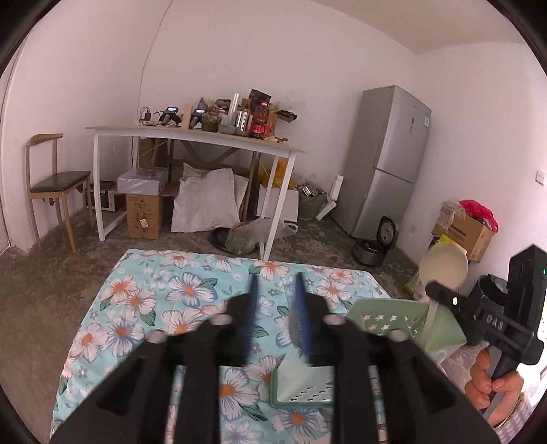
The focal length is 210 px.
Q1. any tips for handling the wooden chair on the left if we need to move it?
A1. Grip it firmly by its backrest or seat frame and lift it rather than dragging it.

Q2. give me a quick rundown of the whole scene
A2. A flower-patterned cloth covers the near surface, with pale green containers on it and a dark gripper in front. Behind it there's a tall table piled with assorted items, with boxes and bags underneath. A wooden chair stands on the left and a grey fridge-like cabinet is at the back right.

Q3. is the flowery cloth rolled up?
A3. No, it's spread out.

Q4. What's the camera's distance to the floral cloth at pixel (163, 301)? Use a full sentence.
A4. By my estimate, the floral cloth at pixel (163, 301) is 10.1 in from the camera.

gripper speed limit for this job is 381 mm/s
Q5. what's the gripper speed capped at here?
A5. It's capped at 381 mm/s.

